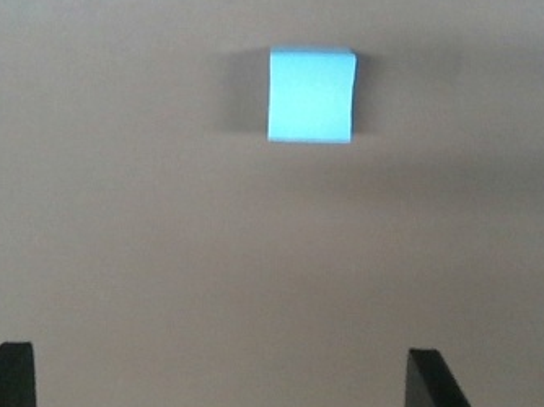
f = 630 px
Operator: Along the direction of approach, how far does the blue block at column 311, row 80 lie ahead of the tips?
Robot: around 285 millimetres
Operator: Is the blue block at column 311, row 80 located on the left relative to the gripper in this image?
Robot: no
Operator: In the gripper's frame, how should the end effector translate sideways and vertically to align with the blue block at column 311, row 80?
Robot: 45 millimetres right, 83 millimetres up
